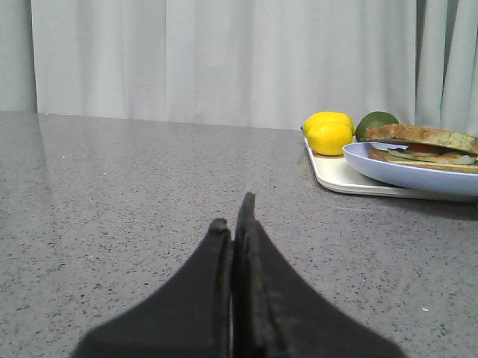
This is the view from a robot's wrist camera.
Operator: Should the camera pan right to bring the tray at (336, 175) to the centre of the shot?
Robot: yes
Operator: If the gripper were lined up over the sandwich but meant to reach the lemon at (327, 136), which way should it shift in the image, left or right?
Robot: left
Operator: Is the lemon farther from the right or left edge of the photo?
Robot: left
Operator: Suppose a robot must pull the tray at (336, 175), not push it, so it ends up further off-centre in the image. Which side of the tray at (336, 175) should the gripper hold, right or left?
Robot: right
